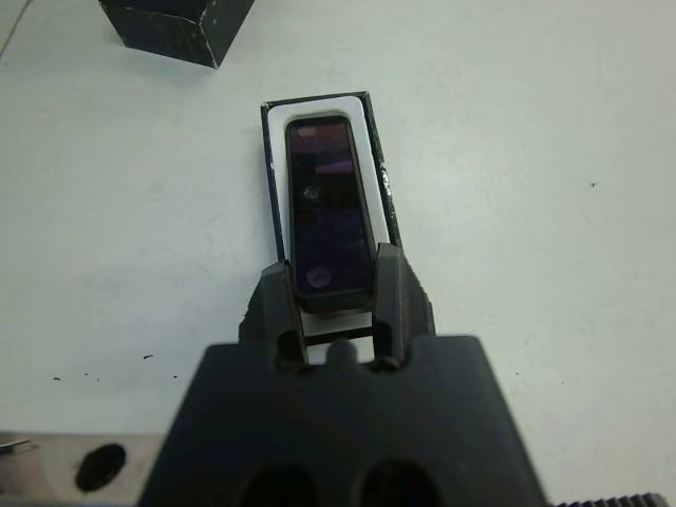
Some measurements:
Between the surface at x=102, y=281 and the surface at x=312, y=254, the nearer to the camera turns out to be the surface at x=312, y=254.
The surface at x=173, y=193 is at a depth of 144 mm.
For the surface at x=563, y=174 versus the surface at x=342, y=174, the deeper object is the surface at x=563, y=174.
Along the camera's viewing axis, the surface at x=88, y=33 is 163 mm out.
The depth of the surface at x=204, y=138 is 151 mm.
